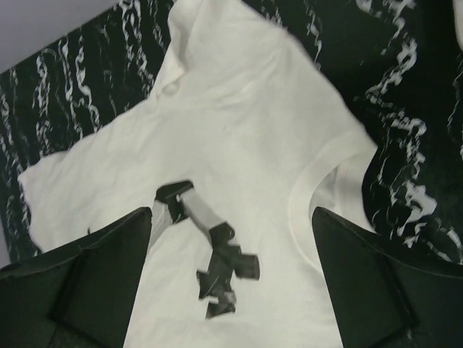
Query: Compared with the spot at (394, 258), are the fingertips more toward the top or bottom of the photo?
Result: The fingertips are nearer the top of the photo than the spot at (394, 258).
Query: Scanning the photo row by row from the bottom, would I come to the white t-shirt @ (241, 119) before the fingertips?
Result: No.
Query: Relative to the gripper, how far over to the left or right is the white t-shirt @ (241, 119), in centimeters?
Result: Seen from the wrist camera, the white t-shirt @ (241, 119) is offset from the fingertips by 1.2 centimeters right.
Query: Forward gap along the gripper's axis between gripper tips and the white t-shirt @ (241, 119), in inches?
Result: Ignoring sideways offset, the white t-shirt @ (241, 119) is ahead of the fingertips along the approach axis by 8.4 inches.
